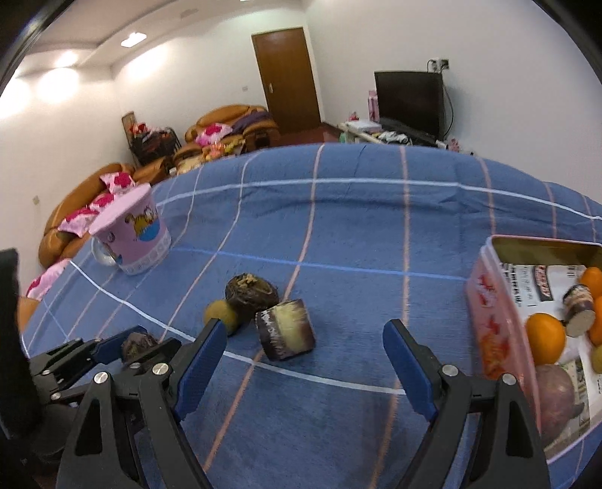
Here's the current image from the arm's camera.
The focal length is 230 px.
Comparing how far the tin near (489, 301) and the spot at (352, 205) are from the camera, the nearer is the tin near (489, 301).
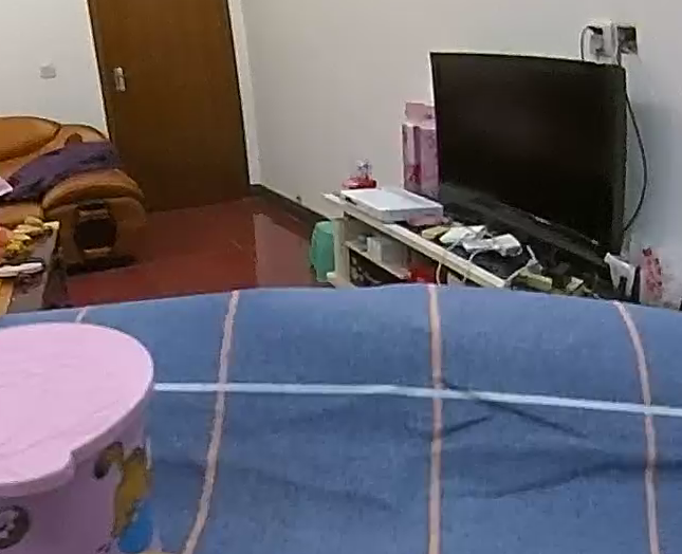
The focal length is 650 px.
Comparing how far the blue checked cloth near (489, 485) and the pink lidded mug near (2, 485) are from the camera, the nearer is the pink lidded mug.
